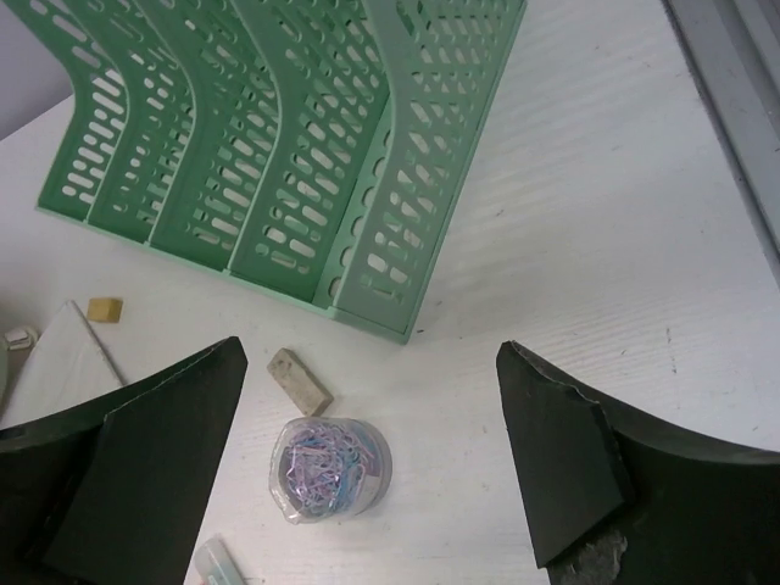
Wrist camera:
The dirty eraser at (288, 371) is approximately 2.2 cm in width.
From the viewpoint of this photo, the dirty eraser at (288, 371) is 33.8 cm away.
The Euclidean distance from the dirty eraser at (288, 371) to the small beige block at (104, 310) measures 22.6 cm.
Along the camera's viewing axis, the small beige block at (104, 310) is 44.3 cm out.
